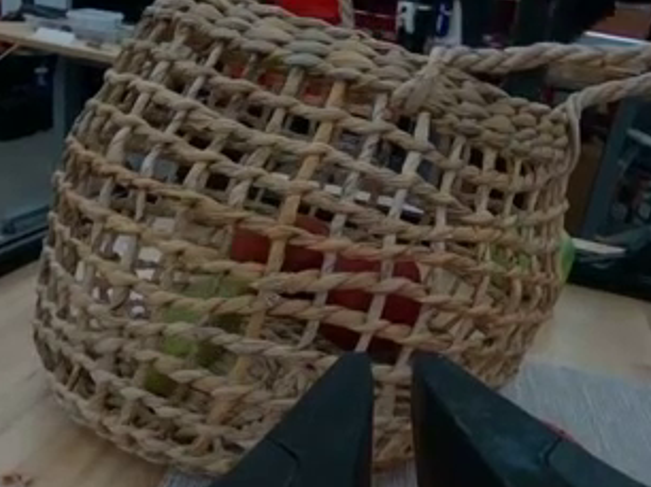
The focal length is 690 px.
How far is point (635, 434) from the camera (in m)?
0.463
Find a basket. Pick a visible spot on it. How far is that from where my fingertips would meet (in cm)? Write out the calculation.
Where the fingertips would meet: at (403, 390), depth ~ 11.0 cm
Basket: at (313, 245), depth ~ 27.5 cm
Ahead = object depth - fingertip depth = 27.5 - 11.0 = 16.5 cm
Right of the fingertips ~ -2.0 cm
Down from the fingertips ~ -2.9 cm
Straight-line distance = sqrt(ahead**2 + right**2 + down**2) = sqrt(16.5**2 + (-2.0)**2 + (-2.9)**2) = 16.9 cm
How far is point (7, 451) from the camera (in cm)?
35.4
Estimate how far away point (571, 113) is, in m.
0.320
